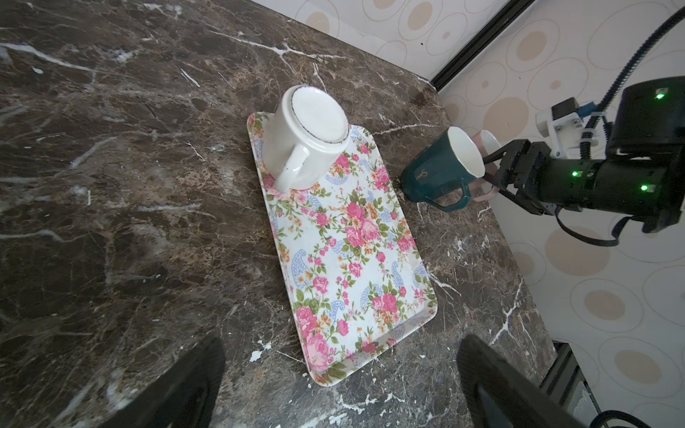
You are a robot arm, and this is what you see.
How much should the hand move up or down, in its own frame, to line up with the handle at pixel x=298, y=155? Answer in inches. up 1.2 inches
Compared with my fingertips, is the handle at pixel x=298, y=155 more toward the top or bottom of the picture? top
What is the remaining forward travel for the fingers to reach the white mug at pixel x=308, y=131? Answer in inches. 7.2 inches
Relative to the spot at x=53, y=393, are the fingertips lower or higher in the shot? higher
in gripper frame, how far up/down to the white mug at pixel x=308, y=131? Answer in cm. up 5.0 centimeters
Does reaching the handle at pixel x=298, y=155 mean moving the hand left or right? left
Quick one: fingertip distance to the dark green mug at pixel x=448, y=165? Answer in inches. 12.5 inches
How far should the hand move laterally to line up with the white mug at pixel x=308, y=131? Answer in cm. left 2.8 centimeters
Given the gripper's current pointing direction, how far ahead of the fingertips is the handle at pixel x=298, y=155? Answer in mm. 173 millimeters
